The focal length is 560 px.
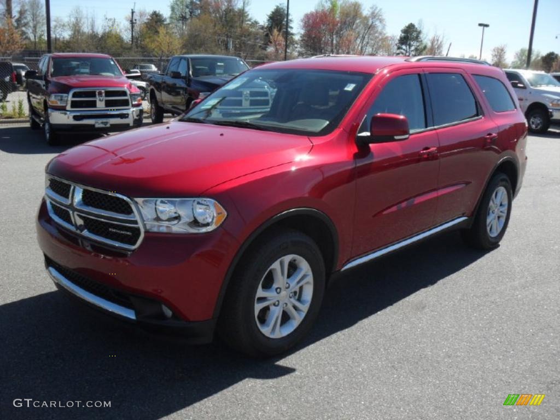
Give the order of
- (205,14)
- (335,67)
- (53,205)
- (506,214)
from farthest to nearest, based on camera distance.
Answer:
1. (205,14)
2. (506,214)
3. (335,67)
4. (53,205)

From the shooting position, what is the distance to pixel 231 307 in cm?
316

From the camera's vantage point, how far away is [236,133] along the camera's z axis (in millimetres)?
3889

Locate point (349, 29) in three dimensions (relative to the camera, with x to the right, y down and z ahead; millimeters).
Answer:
(9497, -24619, 76062)

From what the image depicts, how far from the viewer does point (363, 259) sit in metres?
4.09

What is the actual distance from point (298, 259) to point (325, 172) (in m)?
0.58

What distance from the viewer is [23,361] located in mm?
3312

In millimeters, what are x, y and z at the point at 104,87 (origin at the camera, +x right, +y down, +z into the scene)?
(-3700, -2580, 11789)

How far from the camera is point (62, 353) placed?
11.3ft

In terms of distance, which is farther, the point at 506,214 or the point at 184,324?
the point at 506,214

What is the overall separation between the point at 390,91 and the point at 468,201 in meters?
1.56

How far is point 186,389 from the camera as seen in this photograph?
313 centimetres

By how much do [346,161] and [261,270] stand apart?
101 cm

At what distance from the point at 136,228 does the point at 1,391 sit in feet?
3.74

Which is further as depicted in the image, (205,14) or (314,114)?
(205,14)

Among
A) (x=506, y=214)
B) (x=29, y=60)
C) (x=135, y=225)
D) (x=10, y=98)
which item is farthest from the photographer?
(x=29, y=60)

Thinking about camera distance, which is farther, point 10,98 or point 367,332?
point 10,98

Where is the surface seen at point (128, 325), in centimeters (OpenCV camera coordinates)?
(-84, 64, 308)

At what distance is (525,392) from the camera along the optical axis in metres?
3.22

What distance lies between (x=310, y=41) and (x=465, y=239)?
75256mm

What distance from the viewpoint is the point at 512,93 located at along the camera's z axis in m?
6.12

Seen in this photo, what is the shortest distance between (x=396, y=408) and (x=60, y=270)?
2174 mm

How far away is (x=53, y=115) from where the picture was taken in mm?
11477
